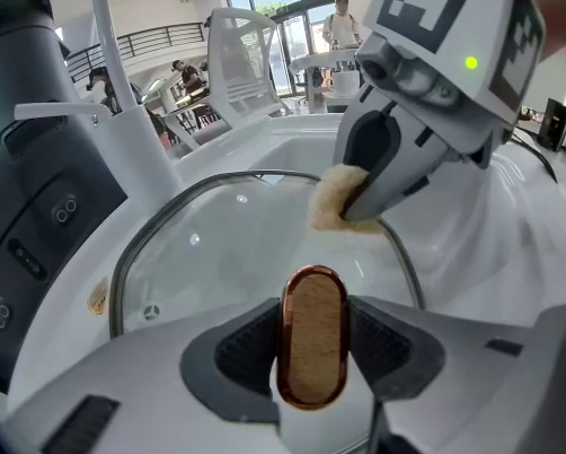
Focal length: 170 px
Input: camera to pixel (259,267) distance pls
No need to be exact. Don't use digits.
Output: Two hundred thirty-one millimetres
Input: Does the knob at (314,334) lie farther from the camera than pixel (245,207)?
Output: No
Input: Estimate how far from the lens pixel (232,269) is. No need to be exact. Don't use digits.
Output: Two hundred eight millimetres
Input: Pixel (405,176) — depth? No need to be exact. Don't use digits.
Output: Eighty-seven millimetres
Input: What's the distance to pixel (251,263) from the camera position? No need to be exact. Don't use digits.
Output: Two hundred twenty-four millimetres
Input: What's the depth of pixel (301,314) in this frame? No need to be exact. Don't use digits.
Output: Eighty-four millimetres
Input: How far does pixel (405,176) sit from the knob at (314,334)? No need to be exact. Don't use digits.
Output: One hundred eight millimetres
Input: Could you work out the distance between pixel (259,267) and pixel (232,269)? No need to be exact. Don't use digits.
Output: Thirty-eight millimetres
